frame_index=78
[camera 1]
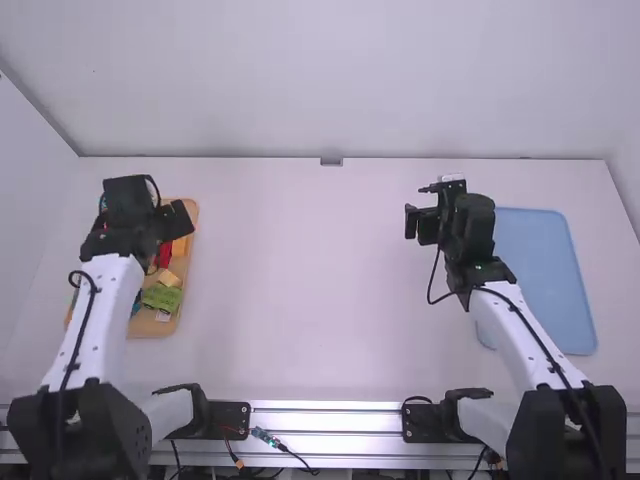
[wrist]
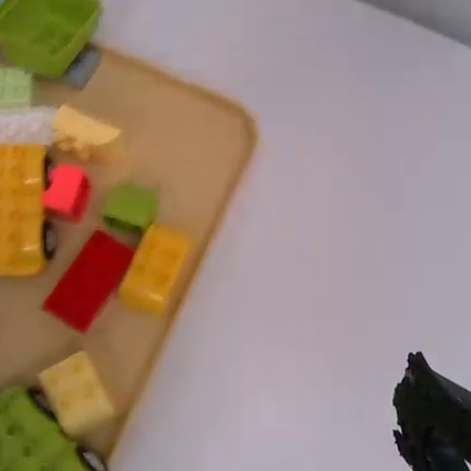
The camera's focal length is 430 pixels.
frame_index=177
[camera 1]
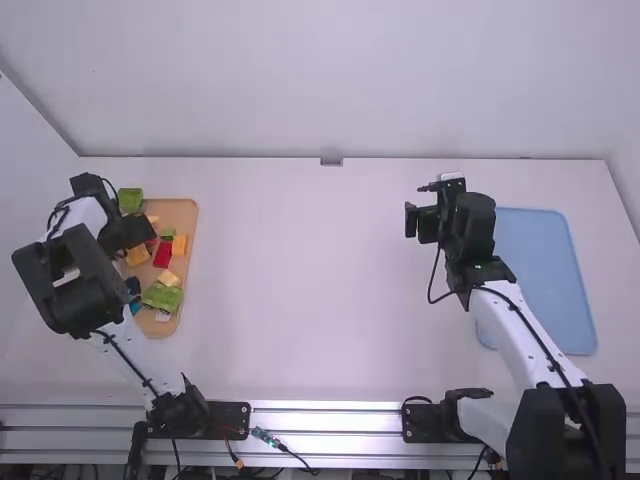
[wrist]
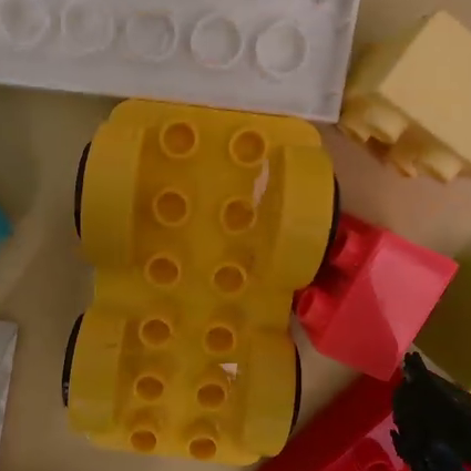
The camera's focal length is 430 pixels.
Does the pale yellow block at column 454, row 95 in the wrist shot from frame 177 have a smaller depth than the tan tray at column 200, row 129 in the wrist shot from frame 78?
Yes.
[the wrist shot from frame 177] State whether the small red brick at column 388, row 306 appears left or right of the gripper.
Right.
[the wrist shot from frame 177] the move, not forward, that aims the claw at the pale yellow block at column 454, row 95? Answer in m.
Right by 0.058 m, up by 0.058 m.
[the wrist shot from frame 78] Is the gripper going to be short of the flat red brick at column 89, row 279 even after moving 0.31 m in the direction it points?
No.
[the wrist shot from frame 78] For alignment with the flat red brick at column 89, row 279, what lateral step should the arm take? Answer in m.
Left by 0.063 m.
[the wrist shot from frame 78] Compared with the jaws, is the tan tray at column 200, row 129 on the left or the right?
Right.
